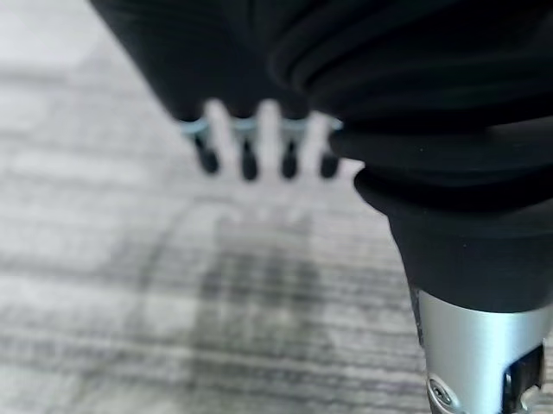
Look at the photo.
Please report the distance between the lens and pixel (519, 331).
Around 7.6 centimetres
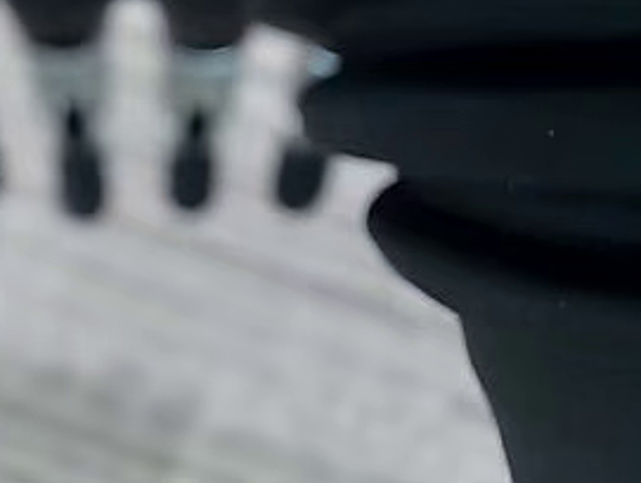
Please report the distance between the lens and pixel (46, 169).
Around 33.2 centimetres
